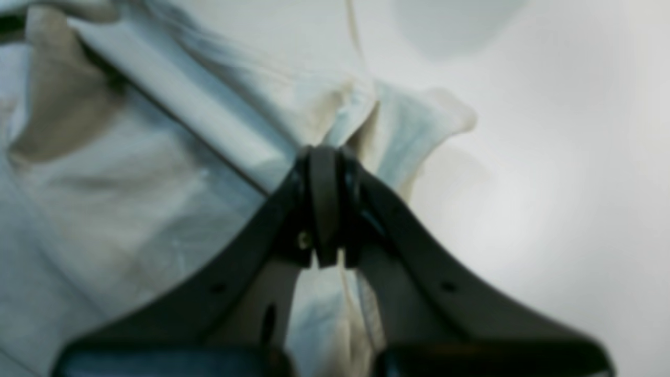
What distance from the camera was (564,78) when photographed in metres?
0.188

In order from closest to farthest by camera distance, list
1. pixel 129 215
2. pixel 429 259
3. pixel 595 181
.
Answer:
pixel 429 259 < pixel 129 215 < pixel 595 181

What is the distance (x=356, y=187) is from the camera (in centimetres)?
9.6

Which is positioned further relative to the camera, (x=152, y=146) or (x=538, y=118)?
(x=538, y=118)

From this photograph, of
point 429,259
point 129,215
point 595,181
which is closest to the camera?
point 429,259

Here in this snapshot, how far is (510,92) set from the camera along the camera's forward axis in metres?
0.183

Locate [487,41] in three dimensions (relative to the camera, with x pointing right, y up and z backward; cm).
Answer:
(10.1, 9.8, -18.9)

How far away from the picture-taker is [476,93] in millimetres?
181

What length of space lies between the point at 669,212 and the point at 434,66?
0.566ft

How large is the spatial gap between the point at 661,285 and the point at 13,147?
1.143ft

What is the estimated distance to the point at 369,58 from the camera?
0.179 metres

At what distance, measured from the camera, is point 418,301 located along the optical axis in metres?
0.059

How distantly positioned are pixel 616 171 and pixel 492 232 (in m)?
0.094

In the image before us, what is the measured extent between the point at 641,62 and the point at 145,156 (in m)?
0.318

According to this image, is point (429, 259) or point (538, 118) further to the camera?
point (538, 118)

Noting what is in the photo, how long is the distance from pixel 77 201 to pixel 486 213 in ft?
0.687

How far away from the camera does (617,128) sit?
0.184 m

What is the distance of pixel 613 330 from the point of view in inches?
6.24

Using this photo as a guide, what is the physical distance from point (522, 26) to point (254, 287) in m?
0.237

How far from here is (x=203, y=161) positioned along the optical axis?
0.140m

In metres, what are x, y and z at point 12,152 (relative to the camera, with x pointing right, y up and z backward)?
(-0.146, 0.017, -0.127)

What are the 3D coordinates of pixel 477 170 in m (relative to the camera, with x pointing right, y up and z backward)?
(0.084, 0.011, -0.170)

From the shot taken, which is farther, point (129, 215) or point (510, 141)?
point (510, 141)
